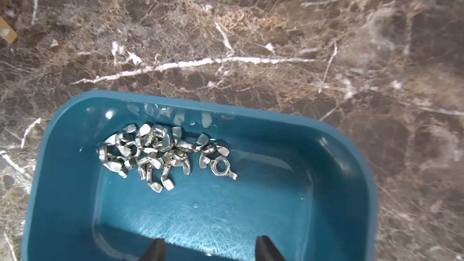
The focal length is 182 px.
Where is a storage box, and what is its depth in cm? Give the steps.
Position in the image: (33, 207)
Opposite edges: (30, 198), (378, 198)
Size in pixels = 378 - 30 = 348 px
Real size ≈ 24.8 cm
Depth = focal length × real size / size in pixels = 182 × 24.8 / 348 = 13.0 cm
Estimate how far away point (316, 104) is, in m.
0.184
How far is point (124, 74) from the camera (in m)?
0.215
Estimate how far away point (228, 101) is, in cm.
19.7
